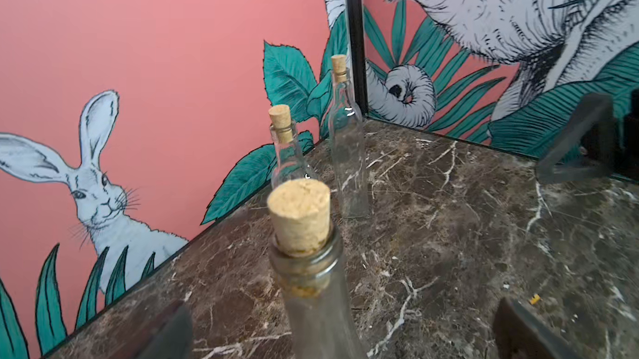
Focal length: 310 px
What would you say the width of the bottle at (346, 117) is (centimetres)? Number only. 5.6
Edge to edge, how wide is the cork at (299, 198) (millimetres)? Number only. 20
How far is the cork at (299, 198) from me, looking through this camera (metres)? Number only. 0.108
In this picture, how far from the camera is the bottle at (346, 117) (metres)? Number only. 0.480
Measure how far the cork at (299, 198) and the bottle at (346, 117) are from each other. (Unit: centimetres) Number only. 37.7
